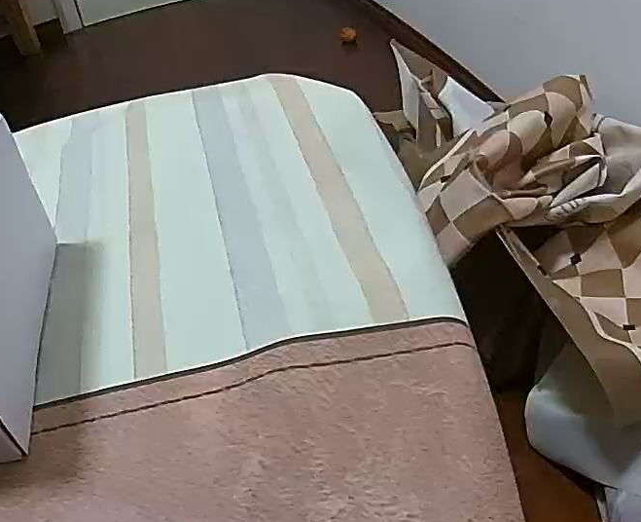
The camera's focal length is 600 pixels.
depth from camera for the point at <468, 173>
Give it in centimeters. 55 cm.
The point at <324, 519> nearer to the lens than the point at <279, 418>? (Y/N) Y.
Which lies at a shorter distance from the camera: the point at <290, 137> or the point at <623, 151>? The point at <290, 137>.
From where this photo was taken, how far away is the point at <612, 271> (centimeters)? 58 cm.
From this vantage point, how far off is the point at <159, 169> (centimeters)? 29 cm.
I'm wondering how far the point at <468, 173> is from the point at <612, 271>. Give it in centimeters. 19 cm.
